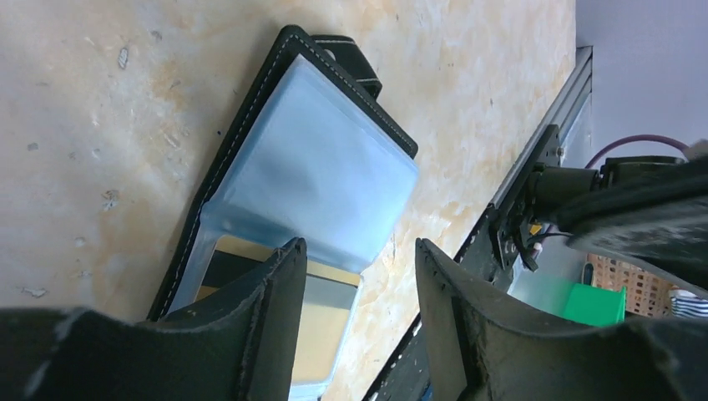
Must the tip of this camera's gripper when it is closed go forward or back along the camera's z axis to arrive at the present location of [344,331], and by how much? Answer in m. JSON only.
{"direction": "forward", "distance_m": 0.034}

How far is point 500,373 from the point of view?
0.058 metres

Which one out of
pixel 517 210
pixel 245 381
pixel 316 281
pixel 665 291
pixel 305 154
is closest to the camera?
pixel 245 381

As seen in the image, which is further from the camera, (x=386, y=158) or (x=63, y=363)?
(x=386, y=158)

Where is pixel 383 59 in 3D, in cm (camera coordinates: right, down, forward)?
(1.3, -7.7, 19.7)

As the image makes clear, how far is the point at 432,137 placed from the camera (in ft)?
0.809

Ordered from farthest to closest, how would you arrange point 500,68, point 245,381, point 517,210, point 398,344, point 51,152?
point 517,210 → point 500,68 → point 398,344 → point 51,152 → point 245,381

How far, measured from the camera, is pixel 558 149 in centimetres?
44.7

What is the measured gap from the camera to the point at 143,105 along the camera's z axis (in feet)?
0.371

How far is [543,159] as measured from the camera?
0.404 metres

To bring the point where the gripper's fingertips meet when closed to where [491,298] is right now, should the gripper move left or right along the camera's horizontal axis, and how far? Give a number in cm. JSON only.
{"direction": "right", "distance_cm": 3.1}

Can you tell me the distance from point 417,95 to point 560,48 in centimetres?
32.8

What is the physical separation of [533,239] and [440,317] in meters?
0.367

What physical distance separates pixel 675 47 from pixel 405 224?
532 mm

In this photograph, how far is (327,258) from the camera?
16.8cm

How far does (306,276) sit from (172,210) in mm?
62

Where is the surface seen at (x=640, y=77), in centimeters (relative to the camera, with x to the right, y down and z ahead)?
(42.4, -18.6, 53.8)

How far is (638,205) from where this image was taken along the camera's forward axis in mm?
96

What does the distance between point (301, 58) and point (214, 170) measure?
5.2 centimetres

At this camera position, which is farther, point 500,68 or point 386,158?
point 500,68

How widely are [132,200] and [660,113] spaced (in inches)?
27.78

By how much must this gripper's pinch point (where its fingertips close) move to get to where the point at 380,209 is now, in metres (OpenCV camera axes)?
(0.010, -0.015, 0.031)

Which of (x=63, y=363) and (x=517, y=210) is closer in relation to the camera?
(x=63, y=363)

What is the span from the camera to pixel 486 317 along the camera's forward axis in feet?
0.232

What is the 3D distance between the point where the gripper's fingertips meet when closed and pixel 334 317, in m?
0.048

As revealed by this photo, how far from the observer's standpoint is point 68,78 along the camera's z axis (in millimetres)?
99

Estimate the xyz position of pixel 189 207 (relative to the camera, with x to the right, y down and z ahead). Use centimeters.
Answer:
(-6.1, 0.3, 12.9)
